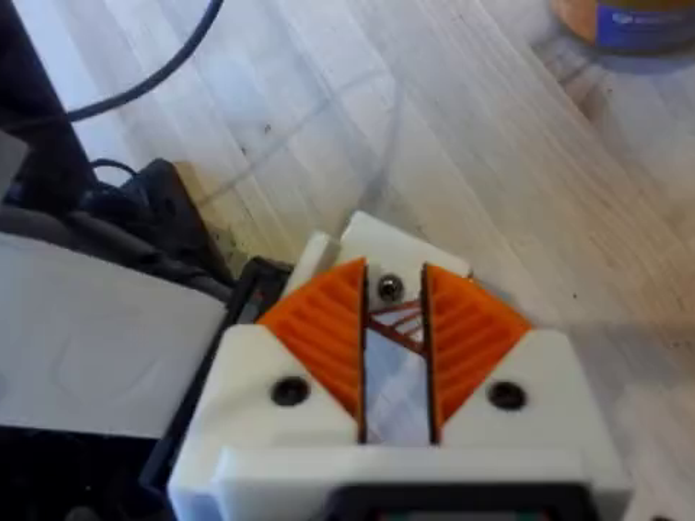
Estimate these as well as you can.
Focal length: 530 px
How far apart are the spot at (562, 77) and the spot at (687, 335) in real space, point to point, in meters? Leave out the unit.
0.192
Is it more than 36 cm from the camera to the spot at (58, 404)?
No
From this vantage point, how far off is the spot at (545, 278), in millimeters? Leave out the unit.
352
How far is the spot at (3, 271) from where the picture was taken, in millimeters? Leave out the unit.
165
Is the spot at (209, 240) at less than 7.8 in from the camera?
No
